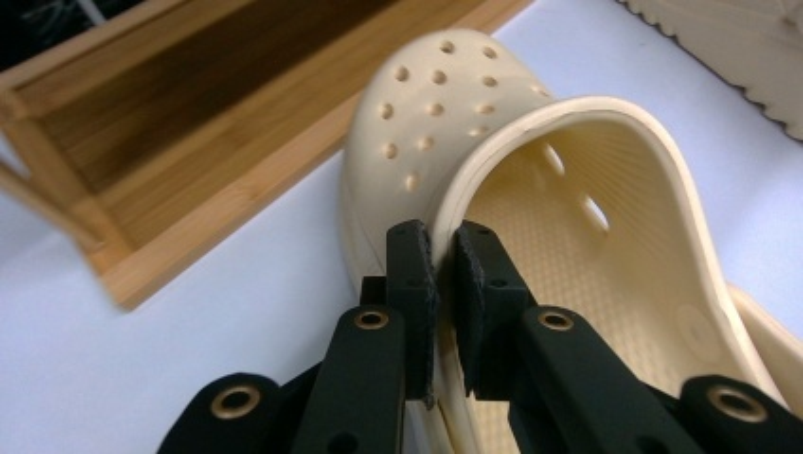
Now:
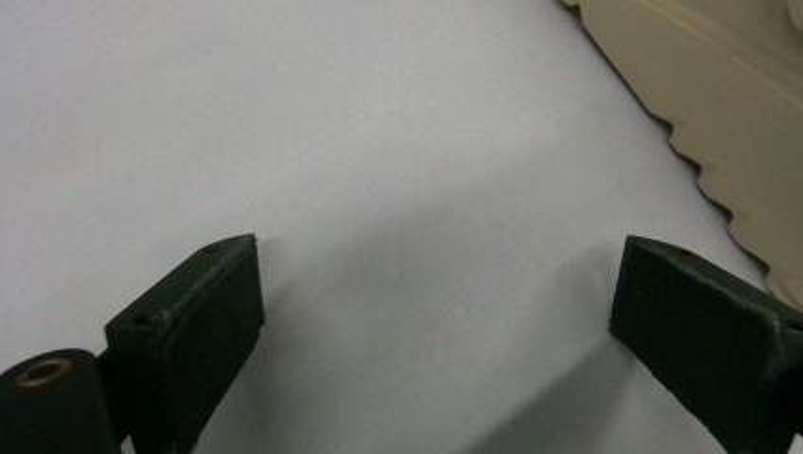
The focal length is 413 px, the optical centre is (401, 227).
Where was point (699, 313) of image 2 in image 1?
on the gripper
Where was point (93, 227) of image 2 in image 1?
out of view
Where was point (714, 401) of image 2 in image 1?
on the gripper
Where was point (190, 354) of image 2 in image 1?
on the gripper
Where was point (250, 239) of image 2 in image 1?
on the gripper
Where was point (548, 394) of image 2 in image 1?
out of view
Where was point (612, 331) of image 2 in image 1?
out of view
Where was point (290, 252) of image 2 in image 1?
out of view
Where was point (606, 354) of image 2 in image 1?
out of view
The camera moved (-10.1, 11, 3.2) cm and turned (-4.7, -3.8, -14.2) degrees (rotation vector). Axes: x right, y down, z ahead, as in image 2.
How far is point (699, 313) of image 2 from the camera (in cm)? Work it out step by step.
Match in image 1: it moves with the camera, so can't triangulate
Depth ≈ 7.6 cm
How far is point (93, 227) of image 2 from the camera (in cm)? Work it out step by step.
Match in image 1: out of view, so can't triangulate
Depth ≈ 12.1 cm
